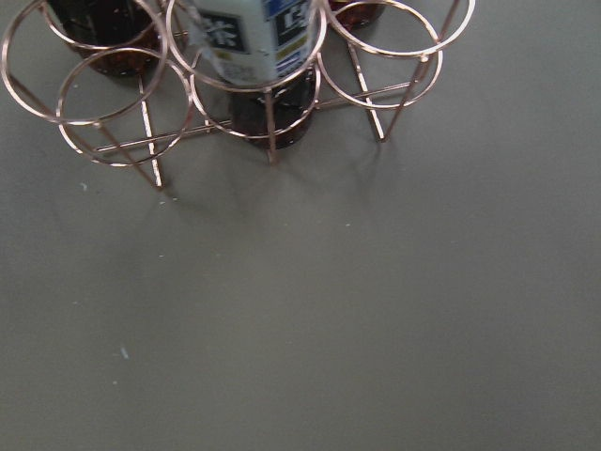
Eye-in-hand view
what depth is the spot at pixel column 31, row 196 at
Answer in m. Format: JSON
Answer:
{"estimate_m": 0.331}
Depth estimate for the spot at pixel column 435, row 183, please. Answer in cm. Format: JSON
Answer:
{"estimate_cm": 34.3}
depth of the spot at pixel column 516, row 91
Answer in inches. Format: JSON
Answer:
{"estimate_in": 14.3}
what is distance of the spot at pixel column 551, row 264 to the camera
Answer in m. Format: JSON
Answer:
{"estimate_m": 0.331}
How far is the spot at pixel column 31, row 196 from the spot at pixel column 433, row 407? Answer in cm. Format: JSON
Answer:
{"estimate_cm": 33.4}
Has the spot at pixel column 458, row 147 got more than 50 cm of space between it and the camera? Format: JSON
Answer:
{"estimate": false}
